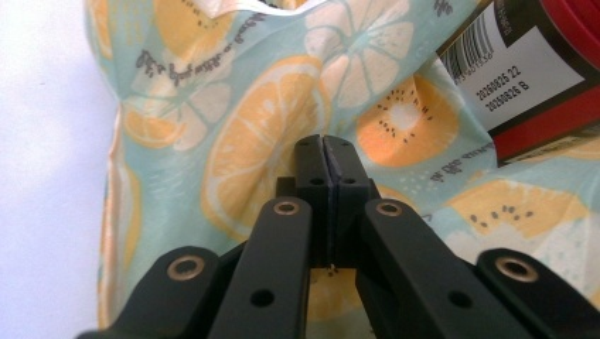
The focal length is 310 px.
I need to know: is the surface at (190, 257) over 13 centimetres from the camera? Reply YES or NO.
NO

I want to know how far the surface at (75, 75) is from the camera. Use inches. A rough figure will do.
Roughly 4 inches.

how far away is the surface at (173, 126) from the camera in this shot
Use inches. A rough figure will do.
Roughly 4 inches.

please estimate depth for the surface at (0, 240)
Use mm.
Roughly 91 millimetres.

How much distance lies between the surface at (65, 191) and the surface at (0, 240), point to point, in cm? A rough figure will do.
They're about 2 centimetres apart.

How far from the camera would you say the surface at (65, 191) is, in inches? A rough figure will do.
Its depth is about 4 inches.

